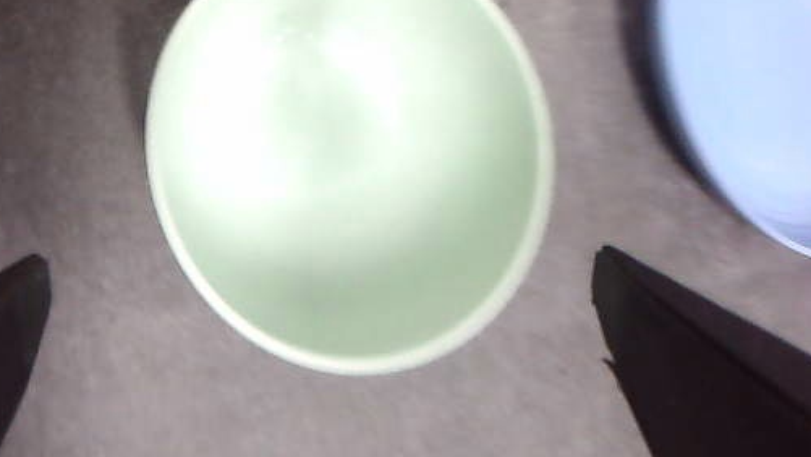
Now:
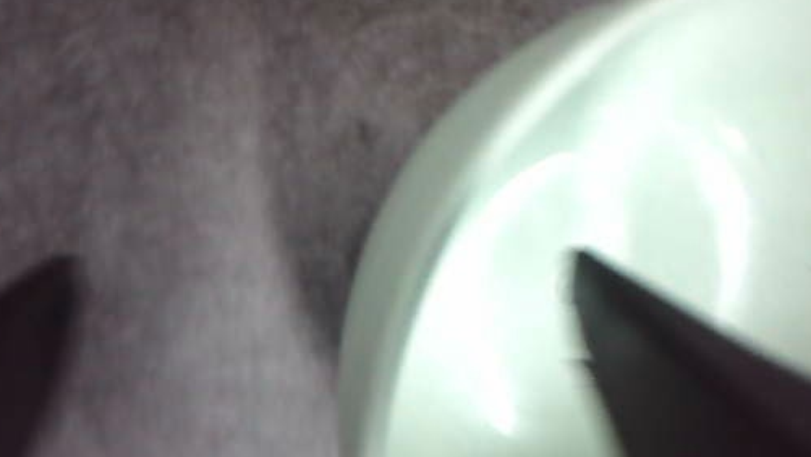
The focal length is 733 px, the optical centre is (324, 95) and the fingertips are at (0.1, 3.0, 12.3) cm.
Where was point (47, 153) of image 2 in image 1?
[5, 72]
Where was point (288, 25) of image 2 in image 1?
[132, 8]
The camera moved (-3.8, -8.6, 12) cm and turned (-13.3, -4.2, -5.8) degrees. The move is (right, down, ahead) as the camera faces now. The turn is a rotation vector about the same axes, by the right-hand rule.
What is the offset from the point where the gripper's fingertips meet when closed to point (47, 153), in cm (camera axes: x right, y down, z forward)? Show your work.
In image 1: (5, 72)
Lens distortion: small
Without the rotation = (5, 72) rotated by (13.3, 4.2, 5.8) degrees = (69, -130)
Disparity in y = -130 - 153 = -283 px
Pixels from centre = -130 - 95 = -225 px
Depth = (focal length × move down - pixels from centre × move ahead) / disparity = (733 × (-8.6) - (-225) × 12) / (-283) = (-6303.8 - (-2700)) / (-283) = -3603.8 / (-283) = 12.7 cm
Right of the camera = (x - centre x) × depth / focal length = (47 - 324) × 12.7 / 733 = -4.8 cm
Down from the camera = (y - centre y) × depth / focal length = (153 - 95) × 12.7 / 733 = 1.0 cm
From the fingertips = (right, down, depth) - fingertips = (-4.8, 1.0, 12.7) - (0.1, 3.0, 12.3) = (-4.9, -2.0, 0.4) cm
Between the fingers? maybe
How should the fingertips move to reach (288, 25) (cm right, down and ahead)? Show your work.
In image 1: (132, 8)
Lens distortion: small
Without the rotation = (132, 8) rotated by (13.3, 4.2, 5.8) degrees = (198, -187)
Disparity in y = -187 - 25 = -212 px
Pixels from centre = -187 - 95 = -282 px
Depth = (focal length × move down - pixels from centre × move ahead) / disparity = (733 × (-8.6) - (-282) × 12) / (-212) = (-6303.8 - (-3384)) / (-212) = -2919.8 / (-212) = 13.8 cm
Right of the camera = (x - centre x) × depth / focal length = (288 - 324) × 13.8 / 733 = -0.7 cm
Down from the camera = (y - centre y) × depth / focal length = (25 - 95) × 13.8 / 733 = -1.3 cm
From the fingertips = (right, down, depth) - fingertips = (-0.7, -1.3, 13.8) - (0.1, 3.0, 12.3) = (-0.8, -4.3, 1.5) cm
Between the fingers? no
